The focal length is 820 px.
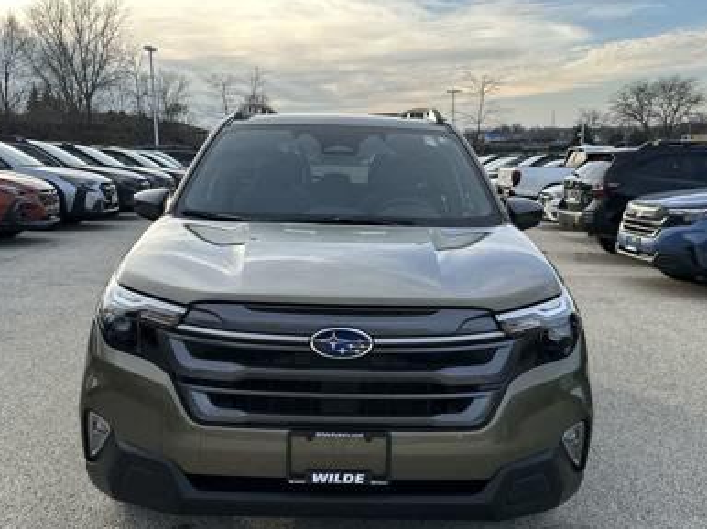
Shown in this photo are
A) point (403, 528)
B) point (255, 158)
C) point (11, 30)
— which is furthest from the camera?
point (11, 30)

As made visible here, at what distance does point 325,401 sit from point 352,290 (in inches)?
15.7

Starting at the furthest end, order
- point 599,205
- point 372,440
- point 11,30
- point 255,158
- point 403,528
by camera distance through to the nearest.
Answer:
point 11,30 > point 599,205 > point 255,158 > point 403,528 > point 372,440

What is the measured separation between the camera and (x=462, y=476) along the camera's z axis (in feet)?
9.08

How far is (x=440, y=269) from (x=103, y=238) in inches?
497

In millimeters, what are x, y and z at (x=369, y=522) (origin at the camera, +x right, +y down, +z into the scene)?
(68, 1126, 3532)

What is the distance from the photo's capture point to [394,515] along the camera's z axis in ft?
9.08

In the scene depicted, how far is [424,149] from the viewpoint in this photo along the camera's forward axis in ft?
15.4

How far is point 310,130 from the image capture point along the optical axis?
186 inches

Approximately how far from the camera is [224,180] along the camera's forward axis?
4.27m

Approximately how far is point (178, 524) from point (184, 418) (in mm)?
953

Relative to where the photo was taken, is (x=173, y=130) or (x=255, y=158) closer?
(x=255, y=158)

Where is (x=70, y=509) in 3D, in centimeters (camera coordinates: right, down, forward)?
(-126, 110, 360)

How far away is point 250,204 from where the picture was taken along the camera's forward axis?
4.06 metres

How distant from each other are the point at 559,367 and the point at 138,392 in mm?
1500

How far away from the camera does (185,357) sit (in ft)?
9.18

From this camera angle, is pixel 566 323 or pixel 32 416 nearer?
pixel 566 323

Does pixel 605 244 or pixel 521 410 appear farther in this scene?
pixel 605 244

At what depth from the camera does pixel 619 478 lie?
4.08 m

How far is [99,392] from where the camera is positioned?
2.93 m

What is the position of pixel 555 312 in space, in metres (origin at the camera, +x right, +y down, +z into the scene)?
(0.75, 0.18, 3.02)

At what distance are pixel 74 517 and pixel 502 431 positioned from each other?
1960 millimetres

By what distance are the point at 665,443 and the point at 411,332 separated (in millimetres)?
2541
